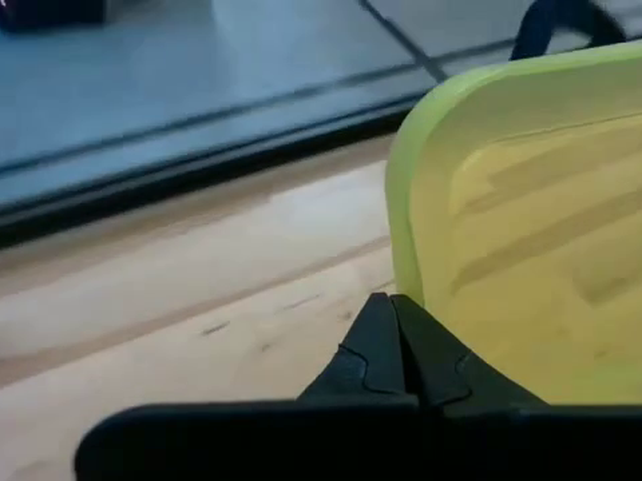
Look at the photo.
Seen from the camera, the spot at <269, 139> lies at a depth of 317 millimeters.
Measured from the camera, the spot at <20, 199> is 288 millimeters away.
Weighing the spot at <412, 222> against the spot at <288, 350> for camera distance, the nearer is the spot at <412, 222>.
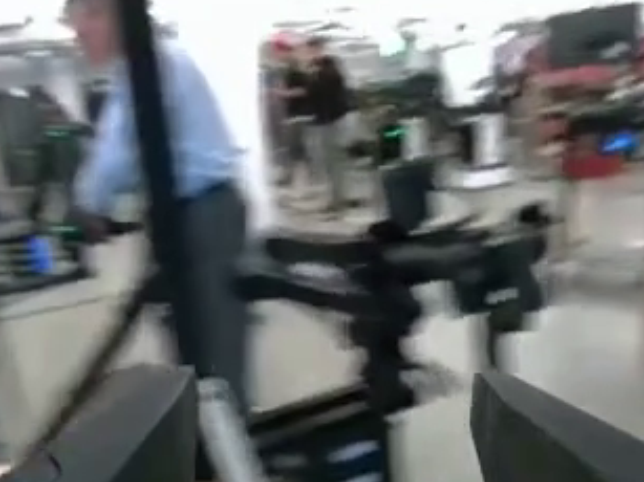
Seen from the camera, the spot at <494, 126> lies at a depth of 4842 millimeters.
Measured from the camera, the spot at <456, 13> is 4852 millimeters away.
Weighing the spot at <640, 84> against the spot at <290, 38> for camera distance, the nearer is the spot at <640, 84>.
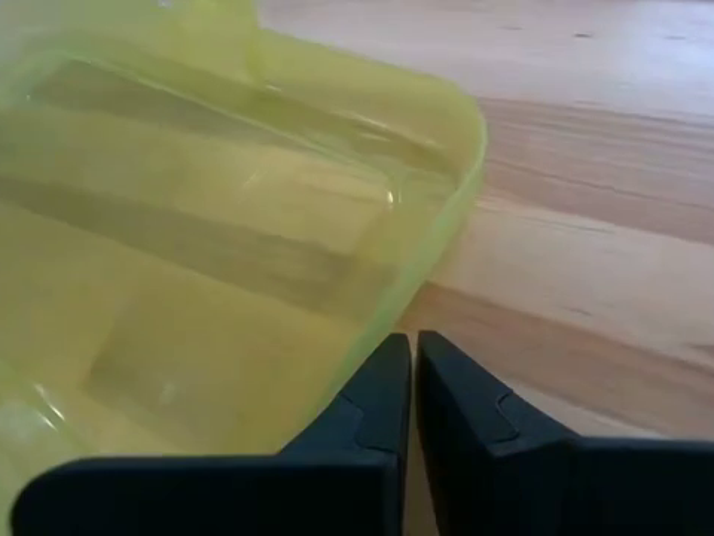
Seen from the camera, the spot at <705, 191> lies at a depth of 108 millimeters.
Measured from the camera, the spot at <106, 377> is 132 millimeters away.
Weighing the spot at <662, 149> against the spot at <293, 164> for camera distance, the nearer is the spot at <662, 149>.
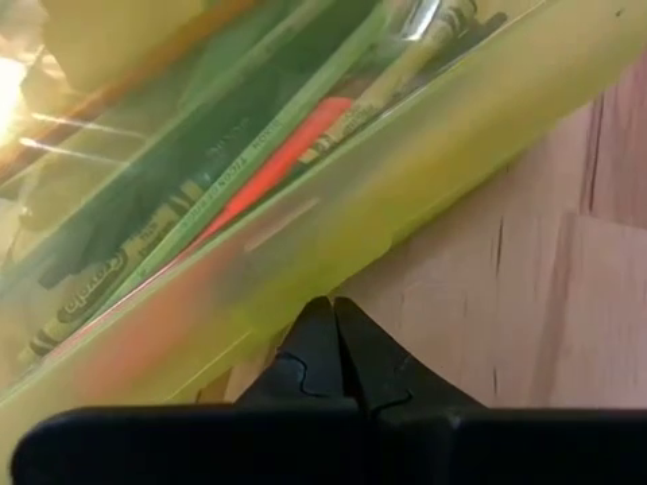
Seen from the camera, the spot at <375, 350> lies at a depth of 76 millimeters.
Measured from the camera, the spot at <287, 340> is 80 millimeters away.
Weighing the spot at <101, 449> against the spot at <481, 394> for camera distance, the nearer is the spot at <101, 449>.
